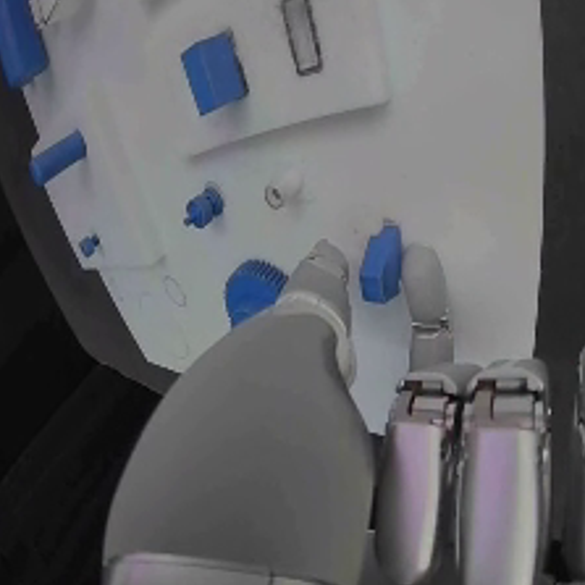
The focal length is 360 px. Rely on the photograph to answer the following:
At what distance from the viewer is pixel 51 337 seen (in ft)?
3.350

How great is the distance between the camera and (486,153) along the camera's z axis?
0.104m

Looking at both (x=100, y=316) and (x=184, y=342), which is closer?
(x=184, y=342)

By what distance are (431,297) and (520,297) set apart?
0.118 feet

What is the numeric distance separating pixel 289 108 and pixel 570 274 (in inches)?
4.64

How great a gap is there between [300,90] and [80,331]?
1.879 ft

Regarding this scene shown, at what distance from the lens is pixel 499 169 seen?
0.103 metres

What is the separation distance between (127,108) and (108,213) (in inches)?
2.79

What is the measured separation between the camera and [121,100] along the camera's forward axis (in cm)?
20.0

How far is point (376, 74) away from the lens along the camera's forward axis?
10.8 cm

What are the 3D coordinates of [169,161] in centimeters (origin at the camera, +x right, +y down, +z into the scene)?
(-7.2, -6.1, 20.1)

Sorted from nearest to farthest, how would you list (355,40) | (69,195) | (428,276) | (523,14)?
(523,14)
(355,40)
(428,276)
(69,195)

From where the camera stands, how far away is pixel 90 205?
0.259 m

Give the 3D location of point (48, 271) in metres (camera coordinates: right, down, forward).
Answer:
(-0.386, -0.033, 0.508)

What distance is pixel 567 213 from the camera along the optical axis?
3.90 inches

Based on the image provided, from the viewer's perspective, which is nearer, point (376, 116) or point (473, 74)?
point (473, 74)

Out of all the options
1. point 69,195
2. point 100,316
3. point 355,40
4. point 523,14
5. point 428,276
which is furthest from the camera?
point 100,316

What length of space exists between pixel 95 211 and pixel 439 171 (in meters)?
0.247

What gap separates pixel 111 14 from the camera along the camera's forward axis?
0.171m

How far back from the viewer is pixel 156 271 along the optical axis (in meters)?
0.277

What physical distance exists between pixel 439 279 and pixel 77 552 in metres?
0.879

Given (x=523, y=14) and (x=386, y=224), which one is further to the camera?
(x=386, y=224)

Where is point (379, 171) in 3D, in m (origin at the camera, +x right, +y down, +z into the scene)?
(0.032, -0.037, 0.132)
